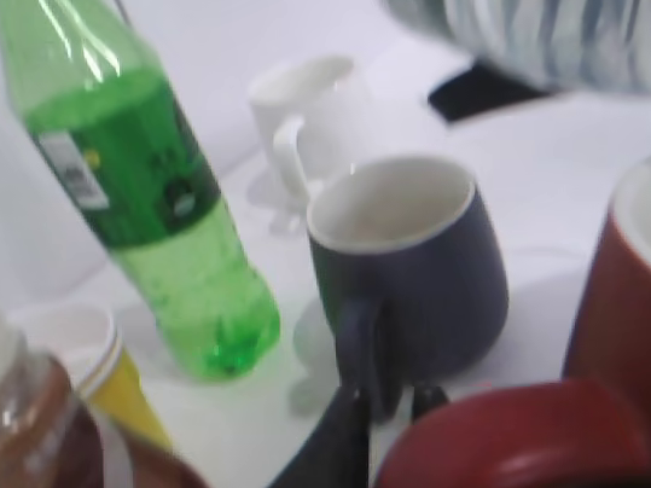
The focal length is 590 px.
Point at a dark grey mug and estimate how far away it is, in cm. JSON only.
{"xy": [406, 272], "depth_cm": 23.8}
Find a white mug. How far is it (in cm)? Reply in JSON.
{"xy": [313, 115], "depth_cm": 38.9}
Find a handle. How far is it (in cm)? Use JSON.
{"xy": [521, 441], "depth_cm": 6.7}
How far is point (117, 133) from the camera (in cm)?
23.4
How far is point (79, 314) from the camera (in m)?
0.262
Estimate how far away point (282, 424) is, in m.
0.287
